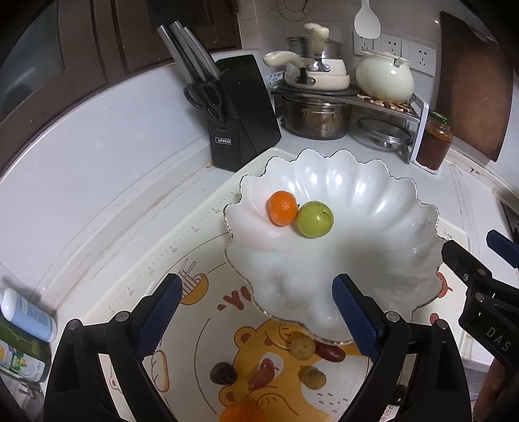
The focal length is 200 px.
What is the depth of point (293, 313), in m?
0.171
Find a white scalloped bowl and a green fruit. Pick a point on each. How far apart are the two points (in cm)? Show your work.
White scalloped bowl: pixel (382, 239), depth ≈ 24.7 cm
Green fruit: pixel (314, 220), depth ≈ 23.8 cm
Difference in the image plane ≈ 11.5 cm
Depth difference = 24.7 - 23.8 = 0.9 cm
Straight-line distance = √(difference in the image plane² + depth difference²) = √(11.5² + 0.9²) = 11.5 cm
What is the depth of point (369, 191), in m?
0.288
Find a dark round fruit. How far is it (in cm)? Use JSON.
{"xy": [222, 374], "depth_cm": 15.3}
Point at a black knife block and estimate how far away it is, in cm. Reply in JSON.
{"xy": [251, 130], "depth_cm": 36.7}
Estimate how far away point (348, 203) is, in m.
0.301
